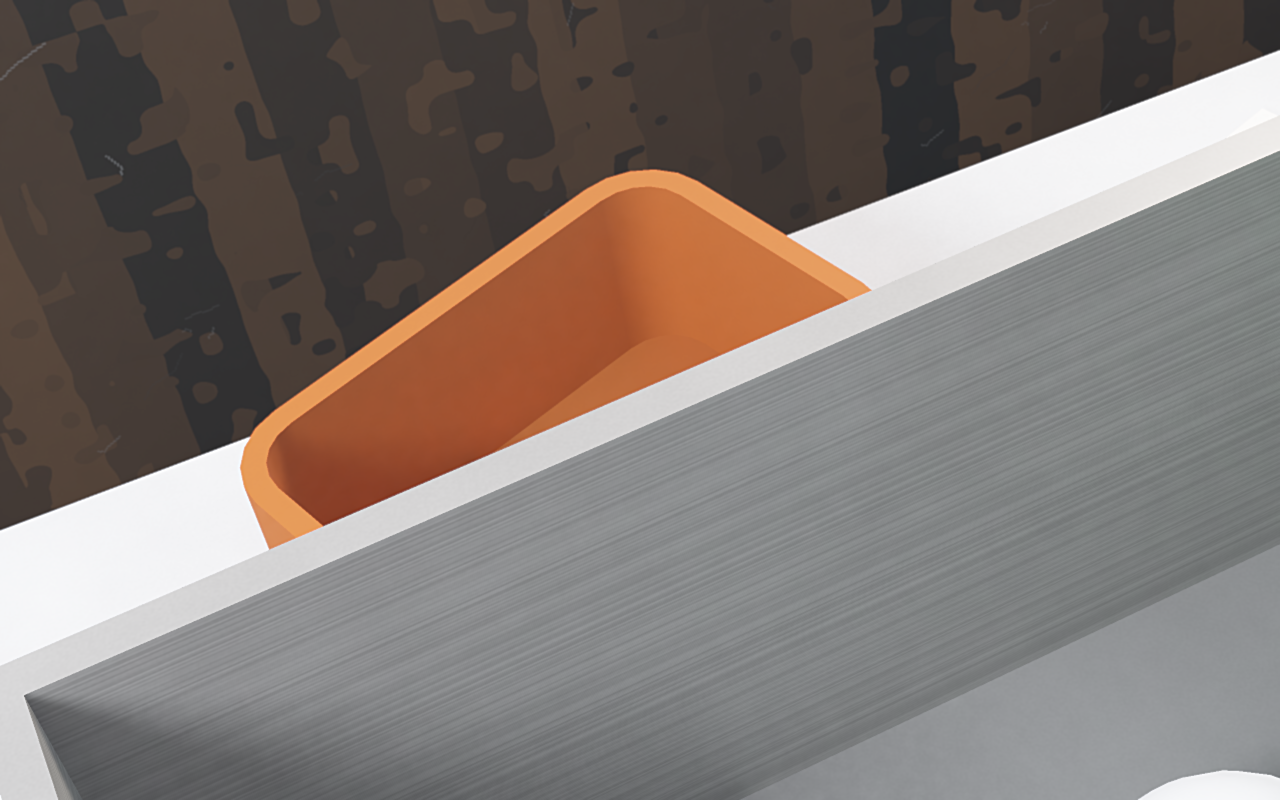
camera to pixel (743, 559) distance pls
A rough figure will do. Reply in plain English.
Estimated at 42 cm.
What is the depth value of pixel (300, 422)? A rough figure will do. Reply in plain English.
Approximately 50 cm.
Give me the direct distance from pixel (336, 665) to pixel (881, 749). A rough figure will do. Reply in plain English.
About 13 cm apart.
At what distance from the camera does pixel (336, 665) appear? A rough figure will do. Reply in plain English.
I'd say 39 cm.
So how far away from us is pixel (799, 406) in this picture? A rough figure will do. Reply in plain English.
The depth is 40 cm.
